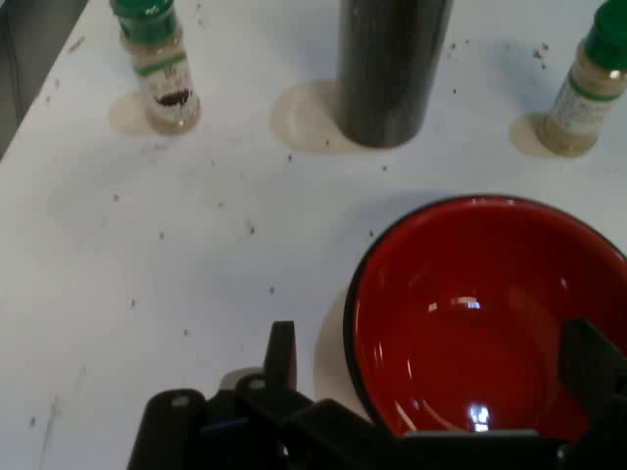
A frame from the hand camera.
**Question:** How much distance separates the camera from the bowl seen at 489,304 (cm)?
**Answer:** approximately 35.3 centimetres

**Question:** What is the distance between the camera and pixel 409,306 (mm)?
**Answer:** approximately 347 millimetres

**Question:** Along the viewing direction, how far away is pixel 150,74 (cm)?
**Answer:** approximately 37.3 centimetres

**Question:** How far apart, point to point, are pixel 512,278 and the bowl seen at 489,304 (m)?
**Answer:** approximately 0.021 metres

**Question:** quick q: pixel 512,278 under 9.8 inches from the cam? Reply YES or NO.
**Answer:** NO

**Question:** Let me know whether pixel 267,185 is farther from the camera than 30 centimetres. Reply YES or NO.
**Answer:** YES

